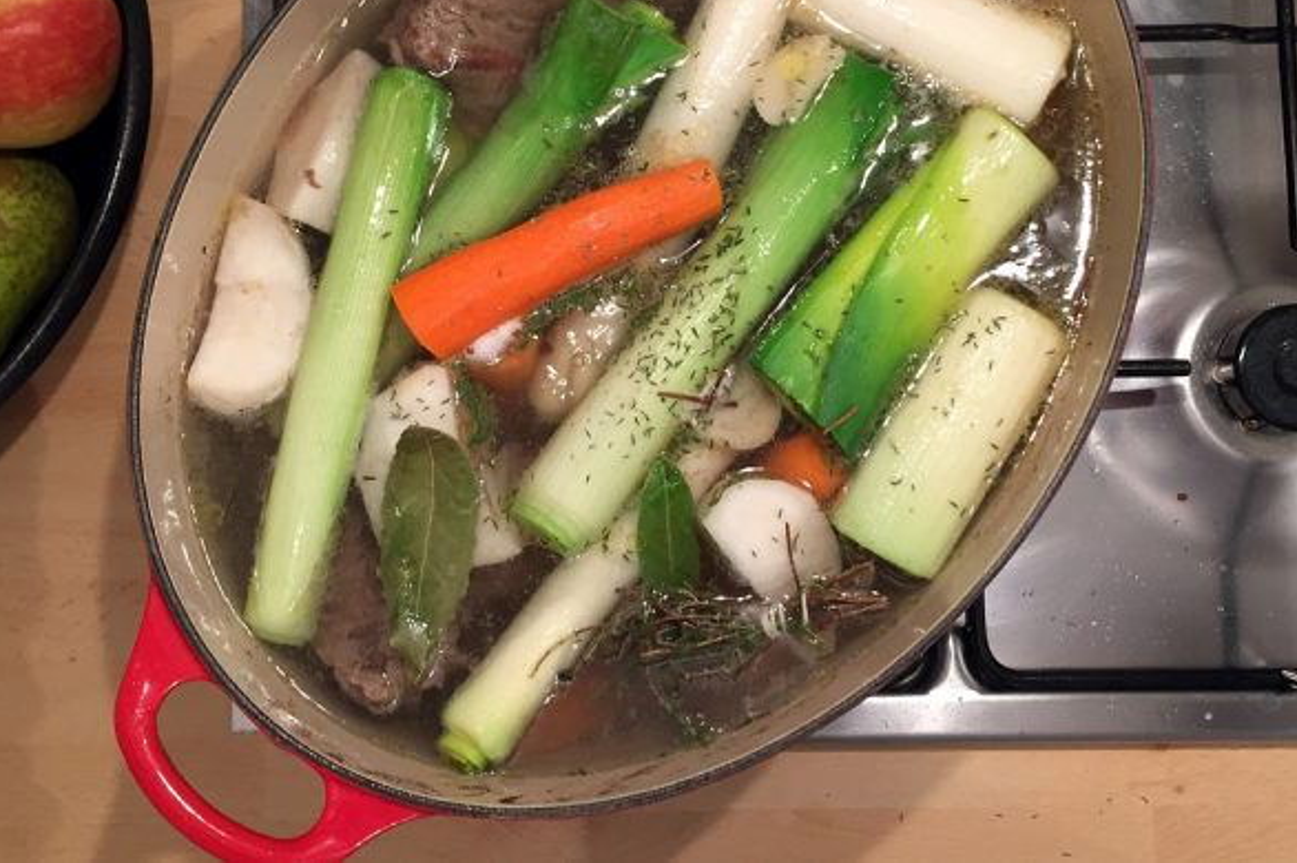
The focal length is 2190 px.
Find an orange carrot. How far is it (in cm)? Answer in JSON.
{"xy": [552, 255], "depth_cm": 66.1}
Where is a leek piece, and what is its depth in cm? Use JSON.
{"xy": [344, 352], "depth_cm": 66.0}
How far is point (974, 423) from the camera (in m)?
0.655
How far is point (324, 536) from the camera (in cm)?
66.0
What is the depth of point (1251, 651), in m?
0.695
